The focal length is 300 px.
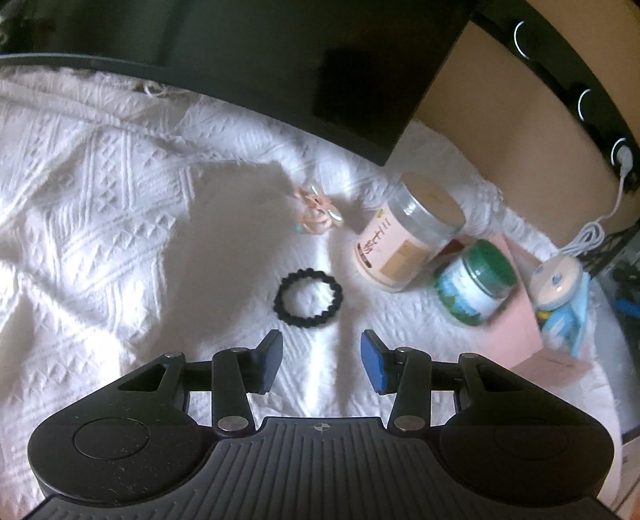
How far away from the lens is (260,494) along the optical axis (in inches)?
1.61

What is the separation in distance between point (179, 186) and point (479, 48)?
412 millimetres

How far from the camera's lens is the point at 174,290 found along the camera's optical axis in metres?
0.185

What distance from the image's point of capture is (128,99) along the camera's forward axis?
24.9 cm

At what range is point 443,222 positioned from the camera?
0.776 feet

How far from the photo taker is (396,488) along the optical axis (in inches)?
1.67

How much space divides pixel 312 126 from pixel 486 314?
268 mm

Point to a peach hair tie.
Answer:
[316, 211]

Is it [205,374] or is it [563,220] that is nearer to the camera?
[205,374]

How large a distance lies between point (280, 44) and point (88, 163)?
0.199 m

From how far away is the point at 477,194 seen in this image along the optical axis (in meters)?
0.405

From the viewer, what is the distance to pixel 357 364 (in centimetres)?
22.9

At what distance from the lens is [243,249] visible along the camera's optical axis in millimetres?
250

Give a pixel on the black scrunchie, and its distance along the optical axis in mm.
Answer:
(308, 295), 253 mm

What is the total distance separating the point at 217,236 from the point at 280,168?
0.136 metres

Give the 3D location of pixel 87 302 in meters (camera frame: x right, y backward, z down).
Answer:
(-0.158, -0.155, 0.025)

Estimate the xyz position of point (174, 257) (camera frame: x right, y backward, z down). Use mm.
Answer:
(-101, -189, -6)

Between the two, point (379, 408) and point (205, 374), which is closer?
point (205, 374)

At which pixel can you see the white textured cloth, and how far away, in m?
(100, 192), 0.180 m

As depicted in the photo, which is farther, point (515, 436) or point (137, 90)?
point (137, 90)
